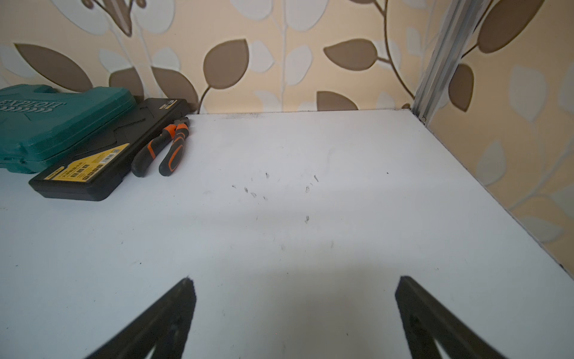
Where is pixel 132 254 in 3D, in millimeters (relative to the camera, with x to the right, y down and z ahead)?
(-170, 79, 214)

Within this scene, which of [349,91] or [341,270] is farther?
[349,91]

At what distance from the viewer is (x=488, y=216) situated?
0.246 metres

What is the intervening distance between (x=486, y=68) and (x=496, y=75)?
2.1 centimetres

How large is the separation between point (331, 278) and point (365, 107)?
1.268 ft

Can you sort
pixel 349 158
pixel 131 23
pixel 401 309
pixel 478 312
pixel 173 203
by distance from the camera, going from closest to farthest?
pixel 401 309 < pixel 478 312 < pixel 173 203 < pixel 349 158 < pixel 131 23

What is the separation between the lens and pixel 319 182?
0.289 m

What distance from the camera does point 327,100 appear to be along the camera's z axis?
1.492 ft

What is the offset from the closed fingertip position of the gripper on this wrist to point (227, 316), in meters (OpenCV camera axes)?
(-0.056, 0.063, 0.078)

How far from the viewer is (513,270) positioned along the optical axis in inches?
7.79

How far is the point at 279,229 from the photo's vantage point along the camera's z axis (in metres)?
0.235

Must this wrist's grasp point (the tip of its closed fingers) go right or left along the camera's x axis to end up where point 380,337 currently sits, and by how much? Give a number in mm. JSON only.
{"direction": "right", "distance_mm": 71}

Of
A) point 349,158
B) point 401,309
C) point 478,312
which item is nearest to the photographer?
point 401,309

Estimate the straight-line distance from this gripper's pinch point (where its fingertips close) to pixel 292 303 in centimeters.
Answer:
10.1

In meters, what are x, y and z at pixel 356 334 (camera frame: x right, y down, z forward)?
(0.052, 0.120, 0.163)

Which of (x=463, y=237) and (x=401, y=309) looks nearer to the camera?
(x=401, y=309)

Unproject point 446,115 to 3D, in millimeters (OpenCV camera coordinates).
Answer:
(284, -103, 369)

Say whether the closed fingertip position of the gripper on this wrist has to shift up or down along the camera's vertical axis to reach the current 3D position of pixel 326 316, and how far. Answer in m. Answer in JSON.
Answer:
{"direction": "down", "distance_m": 0.062}

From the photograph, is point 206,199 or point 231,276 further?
point 206,199

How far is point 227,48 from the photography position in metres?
0.386

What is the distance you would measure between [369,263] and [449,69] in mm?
366

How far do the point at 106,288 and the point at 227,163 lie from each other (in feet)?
0.630

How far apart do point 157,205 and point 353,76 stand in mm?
419

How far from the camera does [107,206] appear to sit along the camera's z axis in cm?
26.3

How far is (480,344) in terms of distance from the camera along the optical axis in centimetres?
6.1

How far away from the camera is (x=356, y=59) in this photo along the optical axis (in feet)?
1.337

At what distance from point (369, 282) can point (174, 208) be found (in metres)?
0.242
